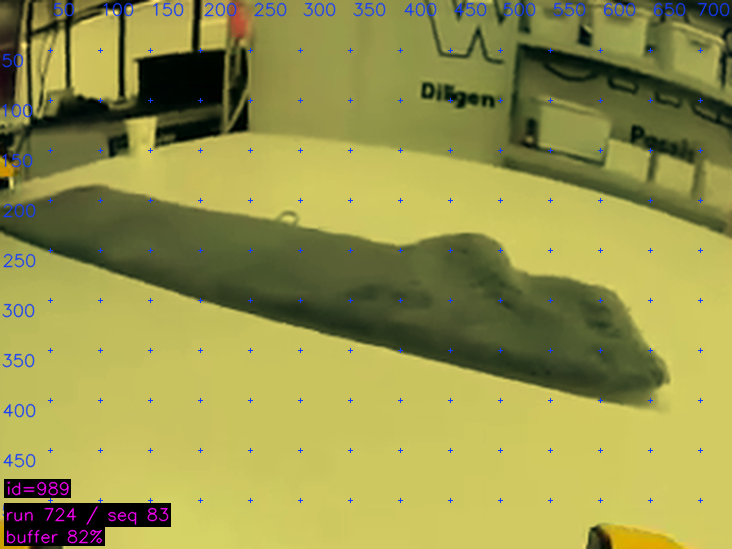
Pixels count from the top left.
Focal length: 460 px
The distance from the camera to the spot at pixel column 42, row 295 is 31.3 cm.
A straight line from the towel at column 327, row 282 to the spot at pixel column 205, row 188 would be 37.9 cm long.
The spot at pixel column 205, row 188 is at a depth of 64.8 cm.
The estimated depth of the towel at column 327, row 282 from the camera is 36.0 cm.
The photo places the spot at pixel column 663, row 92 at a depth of 215.0 cm.
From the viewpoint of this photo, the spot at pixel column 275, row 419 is 22.2 cm away.
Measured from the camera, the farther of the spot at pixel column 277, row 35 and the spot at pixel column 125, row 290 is the spot at pixel column 277, row 35.
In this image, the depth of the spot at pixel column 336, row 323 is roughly 31.3 cm.
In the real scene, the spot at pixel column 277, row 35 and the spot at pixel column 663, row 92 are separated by 242.2 cm, point to point.
